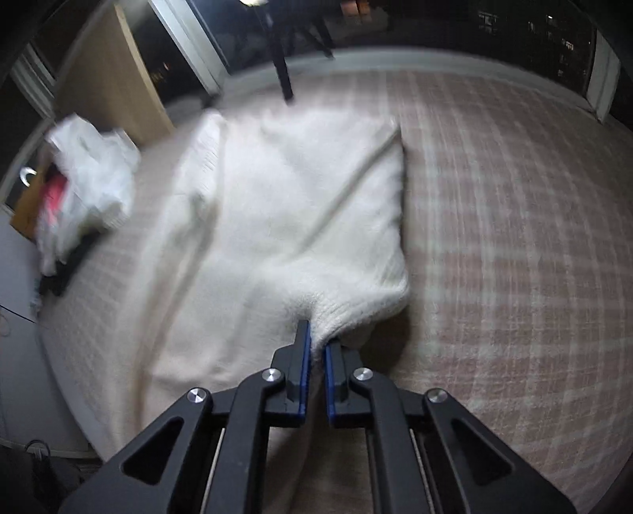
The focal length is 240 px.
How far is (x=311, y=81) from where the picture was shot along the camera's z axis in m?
0.33

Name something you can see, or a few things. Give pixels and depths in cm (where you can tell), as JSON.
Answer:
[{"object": "white knitted sweater", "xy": [285, 205], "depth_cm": 21.4}, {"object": "pink plaid bed cover", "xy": [514, 237], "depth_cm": 15.3}, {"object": "wooden cabinet", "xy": [114, 79]}, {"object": "dark chair leg", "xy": [283, 63], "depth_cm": 26.3}]

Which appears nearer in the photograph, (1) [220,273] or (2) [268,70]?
(1) [220,273]

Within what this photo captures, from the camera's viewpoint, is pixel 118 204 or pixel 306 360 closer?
pixel 306 360

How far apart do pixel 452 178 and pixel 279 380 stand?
21.5 centimetres

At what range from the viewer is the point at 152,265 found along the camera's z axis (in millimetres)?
228

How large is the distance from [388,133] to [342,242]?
136 millimetres

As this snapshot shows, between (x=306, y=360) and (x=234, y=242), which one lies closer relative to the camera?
(x=306, y=360)

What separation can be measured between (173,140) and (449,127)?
497 mm

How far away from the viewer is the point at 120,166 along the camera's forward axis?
0.34m

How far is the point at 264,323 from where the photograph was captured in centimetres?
16.5

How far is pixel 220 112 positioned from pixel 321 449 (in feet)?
1.72

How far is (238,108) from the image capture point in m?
0.36

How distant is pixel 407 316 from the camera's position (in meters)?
0.16

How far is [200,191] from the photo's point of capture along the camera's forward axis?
24.9cm

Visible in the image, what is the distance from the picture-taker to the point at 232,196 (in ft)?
0.80

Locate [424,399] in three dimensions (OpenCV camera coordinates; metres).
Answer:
(0.035, 0.045, 0.065)

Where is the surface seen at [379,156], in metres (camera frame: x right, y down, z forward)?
(0.059, -0.100, 0.207)
